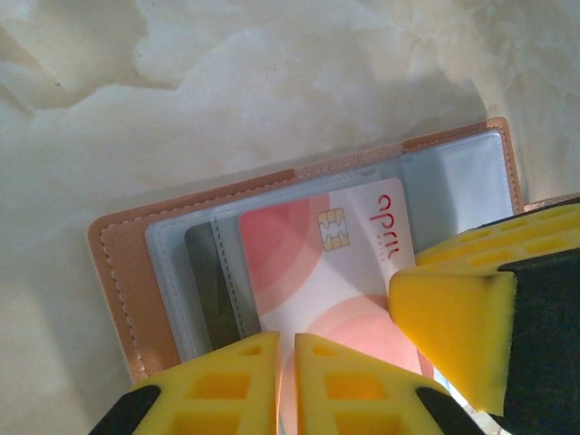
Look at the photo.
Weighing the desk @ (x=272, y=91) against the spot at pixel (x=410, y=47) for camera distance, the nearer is the desk @ (x=272, y=91).
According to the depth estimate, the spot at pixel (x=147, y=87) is 4 inches from the camera.
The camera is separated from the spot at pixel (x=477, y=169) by 5 inches.
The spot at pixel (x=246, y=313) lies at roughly 4 inches from the camera.
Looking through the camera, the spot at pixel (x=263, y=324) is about 4 inches away.
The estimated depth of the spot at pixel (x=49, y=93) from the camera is 3 inches.
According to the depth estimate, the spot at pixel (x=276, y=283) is 4 inches from the camera.
